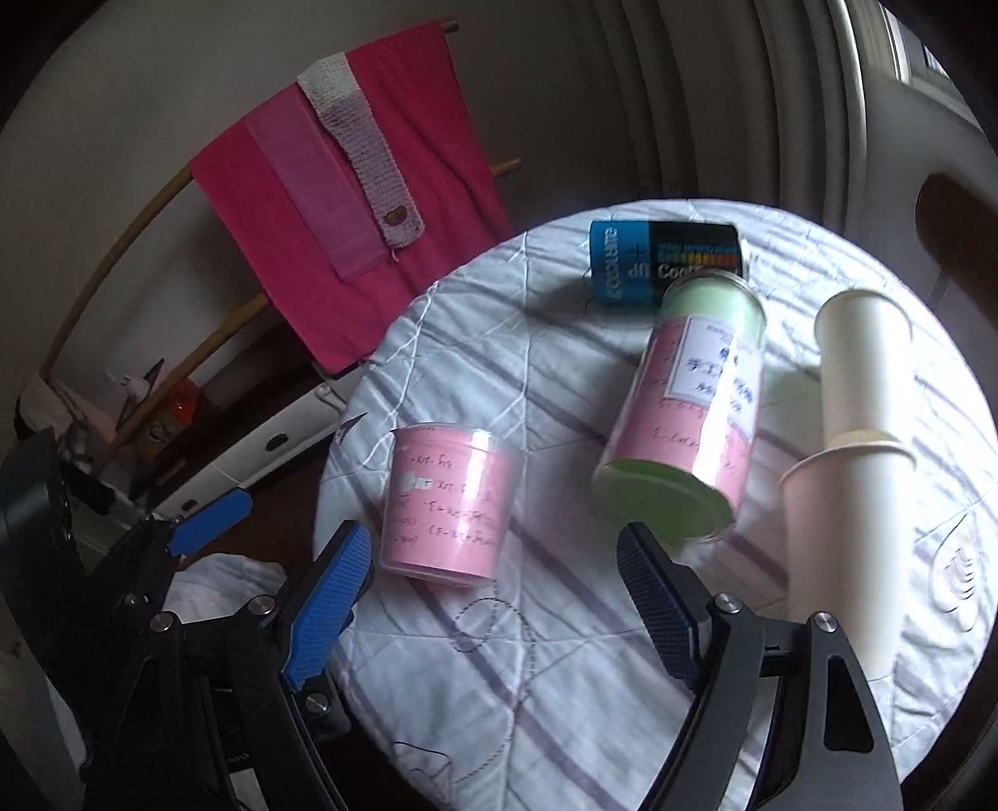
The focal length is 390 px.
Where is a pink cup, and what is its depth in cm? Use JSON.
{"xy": [446, 503], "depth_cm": 16.4}
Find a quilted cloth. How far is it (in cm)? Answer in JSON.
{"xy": [549, 655], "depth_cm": 15.5}
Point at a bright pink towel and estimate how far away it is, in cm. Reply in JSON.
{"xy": [436, 156], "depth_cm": 78.2}
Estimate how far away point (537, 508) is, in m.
0.204
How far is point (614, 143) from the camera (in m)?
1.042
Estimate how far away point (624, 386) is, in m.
0.229
